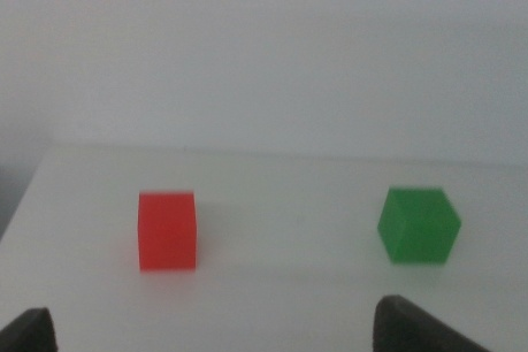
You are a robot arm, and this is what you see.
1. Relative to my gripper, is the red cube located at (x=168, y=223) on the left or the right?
Left.
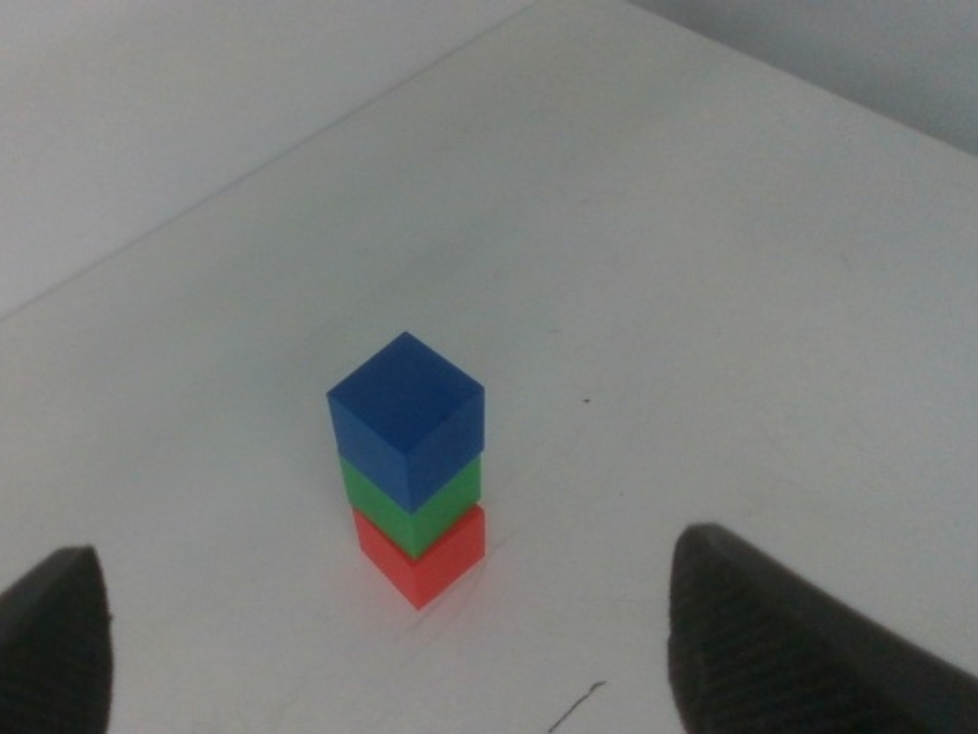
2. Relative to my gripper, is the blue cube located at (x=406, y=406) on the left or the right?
Right.
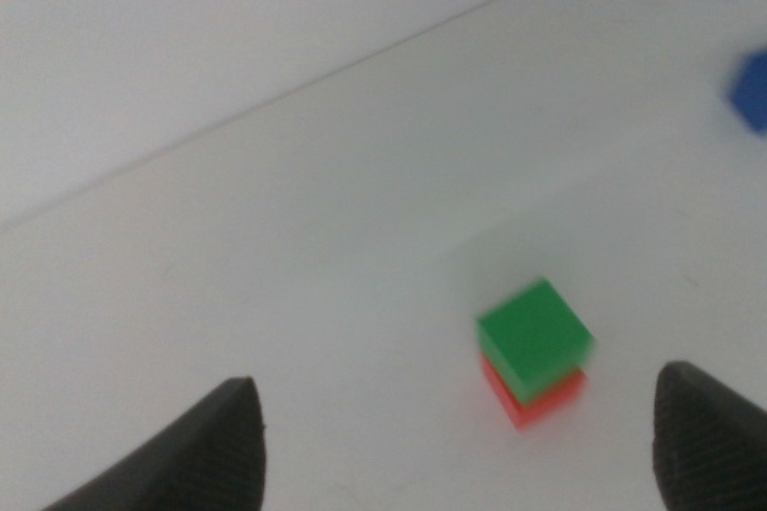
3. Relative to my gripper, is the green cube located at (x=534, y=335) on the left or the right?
Right.
